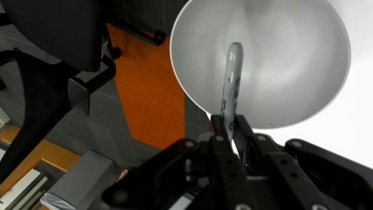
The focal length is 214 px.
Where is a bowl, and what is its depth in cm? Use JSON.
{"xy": [291, 93], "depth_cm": 25.3}
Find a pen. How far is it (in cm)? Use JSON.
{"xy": [233, 73], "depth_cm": 15.3}
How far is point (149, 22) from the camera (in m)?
1.177
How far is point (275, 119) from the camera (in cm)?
25.5
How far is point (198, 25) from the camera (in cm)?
24.8
